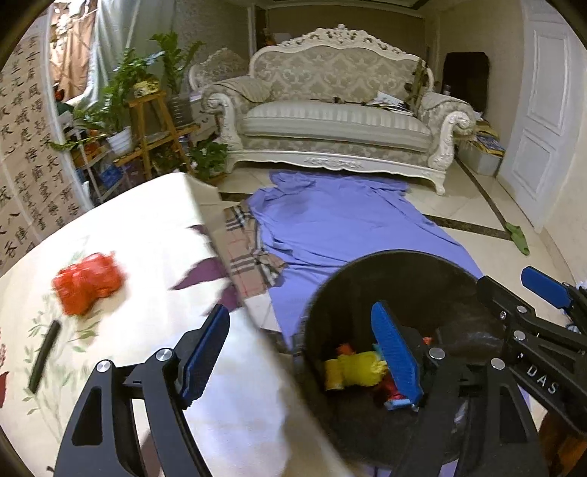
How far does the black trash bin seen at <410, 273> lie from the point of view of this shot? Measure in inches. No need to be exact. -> 11 in
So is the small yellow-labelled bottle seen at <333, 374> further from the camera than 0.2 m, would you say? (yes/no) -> Yes
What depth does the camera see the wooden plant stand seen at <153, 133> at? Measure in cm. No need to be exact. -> 108 cm
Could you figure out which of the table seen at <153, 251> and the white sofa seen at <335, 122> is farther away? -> The white sofa
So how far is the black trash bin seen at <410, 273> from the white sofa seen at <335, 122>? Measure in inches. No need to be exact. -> 49 in
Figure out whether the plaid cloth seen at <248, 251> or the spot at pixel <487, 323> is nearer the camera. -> The spot at pixel <487, 323>
